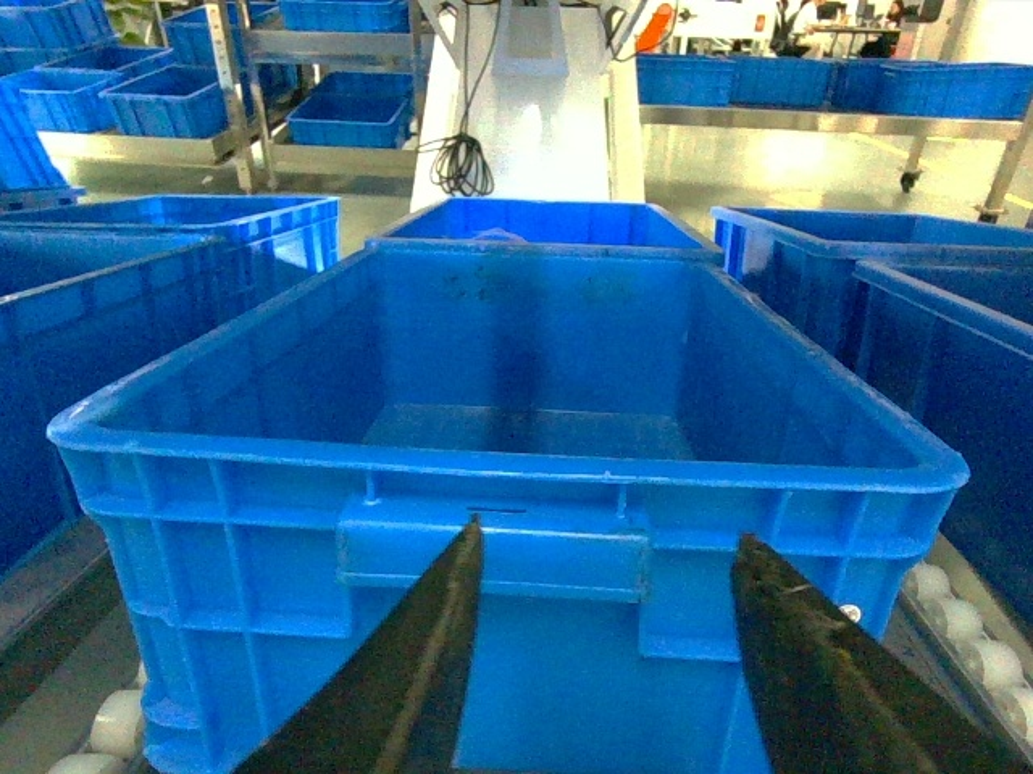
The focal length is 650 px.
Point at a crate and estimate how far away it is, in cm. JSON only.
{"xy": [625, 418], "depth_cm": 63.3}
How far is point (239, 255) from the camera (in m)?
0.714
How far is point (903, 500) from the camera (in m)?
0.212
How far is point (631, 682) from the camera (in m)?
0.245
